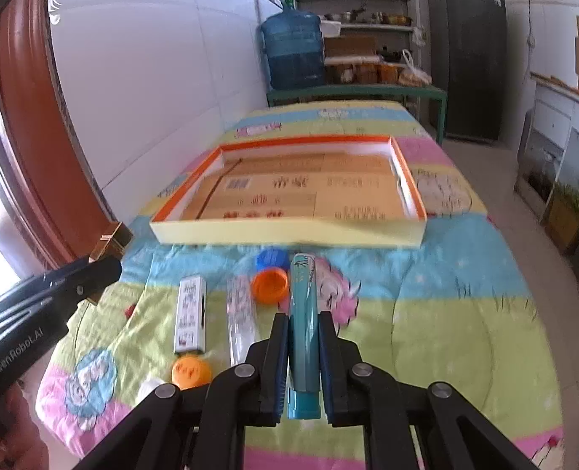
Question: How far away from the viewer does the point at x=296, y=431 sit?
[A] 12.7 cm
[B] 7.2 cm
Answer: A

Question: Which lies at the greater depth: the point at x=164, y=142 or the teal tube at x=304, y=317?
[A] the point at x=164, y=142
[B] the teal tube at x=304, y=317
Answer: A

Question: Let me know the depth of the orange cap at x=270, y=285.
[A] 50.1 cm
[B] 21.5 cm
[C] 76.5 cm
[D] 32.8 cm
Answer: B

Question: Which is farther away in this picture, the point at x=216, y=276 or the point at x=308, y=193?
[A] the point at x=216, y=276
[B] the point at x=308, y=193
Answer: B

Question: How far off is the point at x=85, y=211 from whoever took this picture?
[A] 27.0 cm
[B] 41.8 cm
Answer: A

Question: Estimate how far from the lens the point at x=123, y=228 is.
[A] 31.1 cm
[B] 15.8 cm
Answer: B

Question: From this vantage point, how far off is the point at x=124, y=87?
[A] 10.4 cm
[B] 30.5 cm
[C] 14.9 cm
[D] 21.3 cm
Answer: B

